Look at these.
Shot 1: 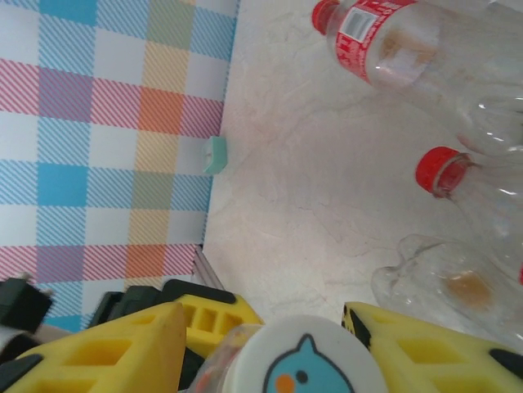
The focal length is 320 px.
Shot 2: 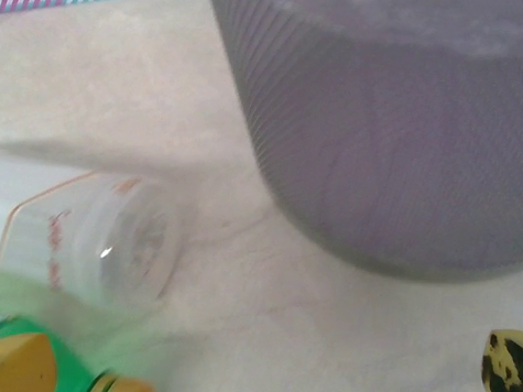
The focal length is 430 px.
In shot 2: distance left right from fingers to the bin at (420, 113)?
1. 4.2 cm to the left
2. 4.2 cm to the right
2. 4.2 cm to the right
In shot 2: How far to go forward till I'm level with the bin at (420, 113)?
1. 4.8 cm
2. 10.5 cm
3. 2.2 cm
1. 4.8 cm
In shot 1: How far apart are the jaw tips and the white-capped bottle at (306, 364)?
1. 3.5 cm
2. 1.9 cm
1. 3.5 cm
